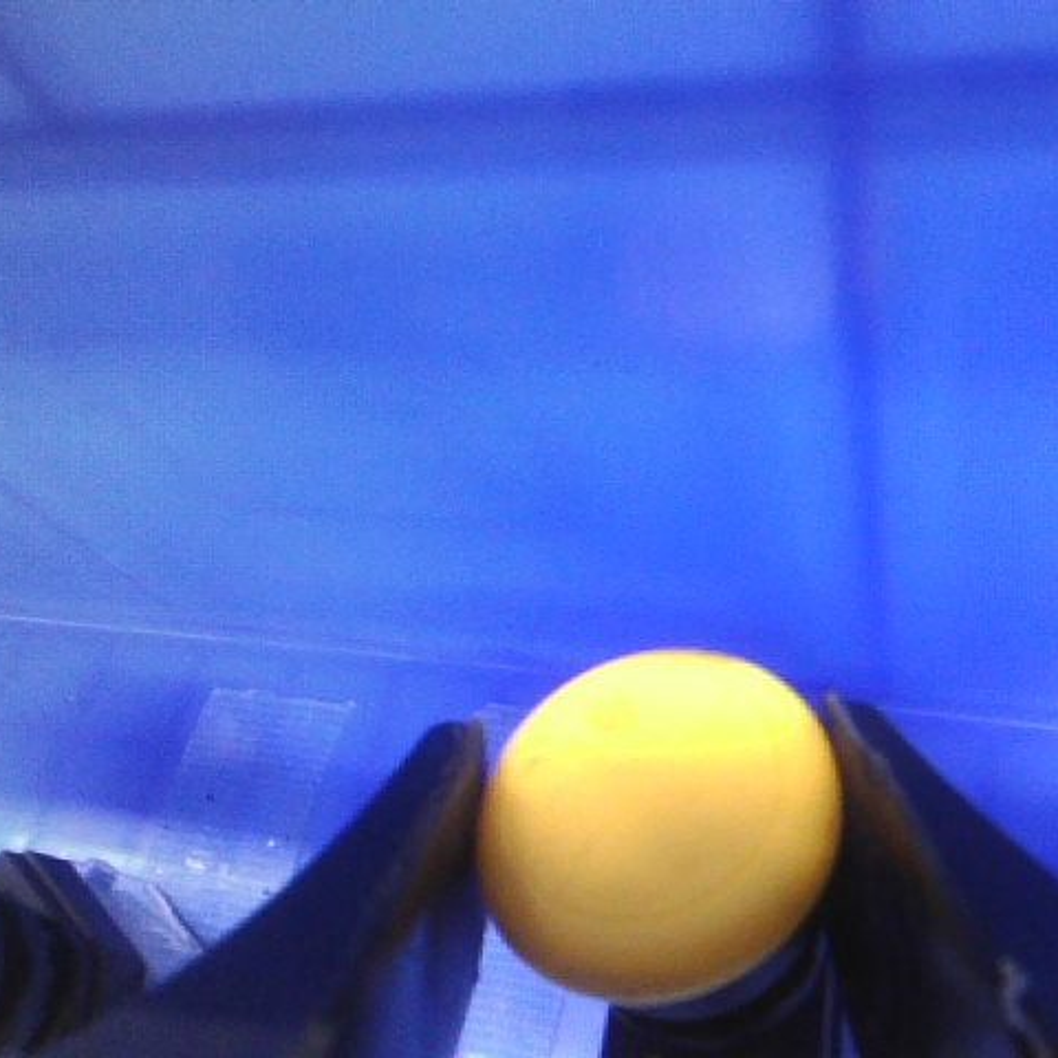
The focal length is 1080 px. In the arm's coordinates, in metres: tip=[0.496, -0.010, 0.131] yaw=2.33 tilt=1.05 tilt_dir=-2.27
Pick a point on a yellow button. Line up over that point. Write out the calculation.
Yellow button: pixel (657, 823)
Spot straight below the gripper: (653, 799)
Error right in the picture ≈ 0.005 m
Error up in the picture ≈ -0.011 m
Picture right, in the arm's axes = (cos(yaw), sin(yaw)) = (cos(2.33), sin(2.33)) = (-0.688, 0.725)
Picture up, in the arm's axes = (-sin(yaw), cos(yaw)) = (-0.725, -0.688)
Move = error right × picture right + error up × picture up = 0.005 × (-0.688, 0.725) + (-0.011) × (-0.725, -0.688) = (0.005, 0.011) m
Target = tip + move = (0.496, -0.010) + (0.005, 0.011) = (0.501, 0.001) m
Length of the move = √(0.005² + 0.011²) = 0.012 m
Lined up before moving (within 0.02 m)? 0.012 < 0.02, so yes
